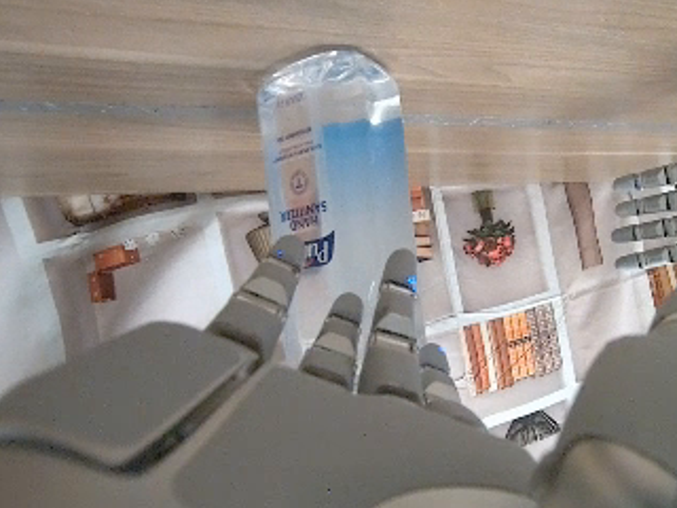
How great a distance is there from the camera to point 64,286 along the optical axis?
62.7 cm

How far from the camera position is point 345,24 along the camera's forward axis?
0.277m

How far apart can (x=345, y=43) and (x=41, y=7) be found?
0.474 feet

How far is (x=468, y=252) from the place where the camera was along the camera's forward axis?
718 mm

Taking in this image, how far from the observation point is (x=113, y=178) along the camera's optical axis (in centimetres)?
55.3

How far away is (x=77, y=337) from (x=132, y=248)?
111 mm

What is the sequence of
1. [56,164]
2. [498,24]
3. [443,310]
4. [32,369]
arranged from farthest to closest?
1. [443,310]
2. [32,369]
3. [56,164]
4. [498,24]

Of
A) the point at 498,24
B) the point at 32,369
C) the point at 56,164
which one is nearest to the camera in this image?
the point at 498,24

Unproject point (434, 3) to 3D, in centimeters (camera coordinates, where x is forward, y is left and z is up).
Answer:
(25.7, -5.4, 12.5)

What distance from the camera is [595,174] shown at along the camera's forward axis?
0.719m

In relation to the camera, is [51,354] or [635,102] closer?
[635,102]

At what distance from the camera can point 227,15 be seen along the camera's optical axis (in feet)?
0.881

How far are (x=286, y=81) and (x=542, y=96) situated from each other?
8.65 inches

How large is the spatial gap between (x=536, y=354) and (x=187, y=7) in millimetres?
665

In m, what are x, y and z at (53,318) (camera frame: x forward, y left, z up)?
(0.625, 0.315, -0.072)

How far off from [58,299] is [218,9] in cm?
47.4

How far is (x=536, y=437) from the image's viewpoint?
2.324 feet

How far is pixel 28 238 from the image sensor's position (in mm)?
623

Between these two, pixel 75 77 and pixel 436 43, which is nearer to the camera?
pixel 436 43

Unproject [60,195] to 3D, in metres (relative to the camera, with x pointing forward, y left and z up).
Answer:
(0.611, 0.297, 0.056)

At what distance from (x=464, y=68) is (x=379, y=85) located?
70 mm

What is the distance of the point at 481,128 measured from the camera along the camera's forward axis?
46.1 centimetres
